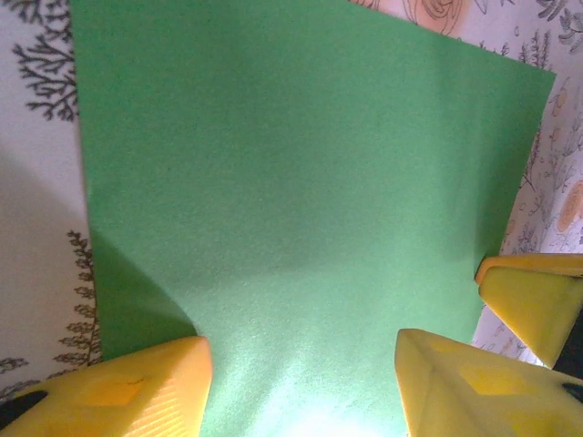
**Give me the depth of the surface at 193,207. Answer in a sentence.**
It's 7.8 cm away.

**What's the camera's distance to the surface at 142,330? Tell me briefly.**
Roughly 8.1 cm.

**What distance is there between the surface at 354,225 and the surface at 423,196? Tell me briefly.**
Around 3.5 cm.

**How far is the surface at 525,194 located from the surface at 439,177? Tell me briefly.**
Close to 9.1 cm.

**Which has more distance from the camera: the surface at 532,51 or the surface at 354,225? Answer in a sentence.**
That's the surface at 532,51.

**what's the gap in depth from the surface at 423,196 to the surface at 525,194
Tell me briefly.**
6.0 cm farther.

